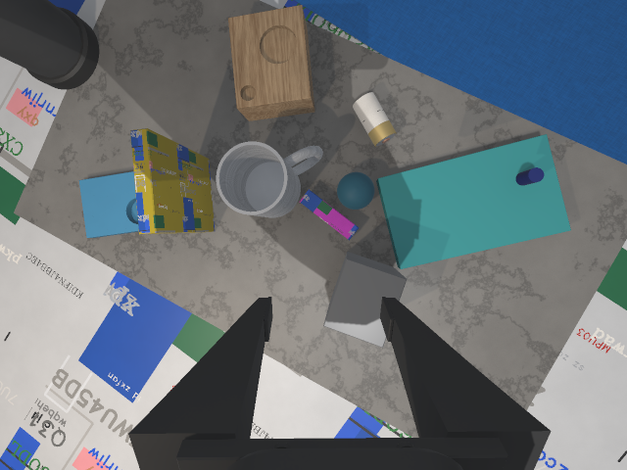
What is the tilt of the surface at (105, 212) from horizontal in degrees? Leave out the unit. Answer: 0
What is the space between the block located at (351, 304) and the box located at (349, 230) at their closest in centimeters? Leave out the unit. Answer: 1.3
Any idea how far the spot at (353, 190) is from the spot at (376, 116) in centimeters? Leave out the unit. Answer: 8.3
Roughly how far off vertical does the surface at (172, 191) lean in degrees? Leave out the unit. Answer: 0
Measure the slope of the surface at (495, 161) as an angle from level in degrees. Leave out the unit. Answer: 0
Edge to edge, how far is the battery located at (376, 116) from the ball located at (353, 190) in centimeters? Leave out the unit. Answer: 3.4
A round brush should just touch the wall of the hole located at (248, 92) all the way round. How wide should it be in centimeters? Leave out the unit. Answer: 1.6
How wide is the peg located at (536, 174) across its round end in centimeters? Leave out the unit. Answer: 1.4
